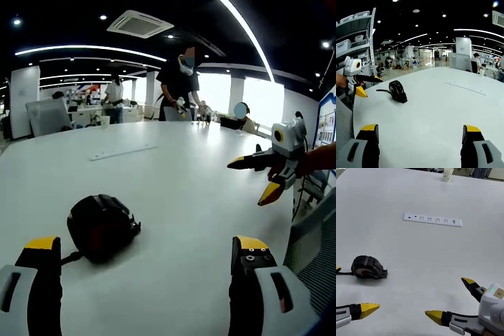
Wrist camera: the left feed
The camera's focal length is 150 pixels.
Could you estimate how far the tape measure near (102, 226) is from the camera?
a: 30.4 centimeters
b: 15.1 centimeters
c: 7.5 centimeters
d: 61.3 centimeters
b
Could you estimate how far the surface at (214, 151) is from the camera?
a: 25.0 centimeters
b: 42.5 centimeters
c: 123.1 centimeters
d: 72.3 centimeters
d
Could you estimate how far the surface at (157, 234) is from the camera?
a: 13.6 centimeters
b: 41.9 centimeters
c: 23.8 centimeters
c
Could you estimate how far the surface at (86, 110) is from the camera?
a: 138.4 centimeters
b: 279.0 centimeters
b
Could you estimate how far the surface at (83, 120) is from the camera?
a: 280.4 centimeters
b: 454.1 centimeters
c: 173.2 centimeters
a
Could you estimate how far the surface at (217, 175) is from the camera?
a: 28.8 centimeters
b: 48.0 centimeters
c: 10.4 centimeters
d: 17.3 centimeters
b
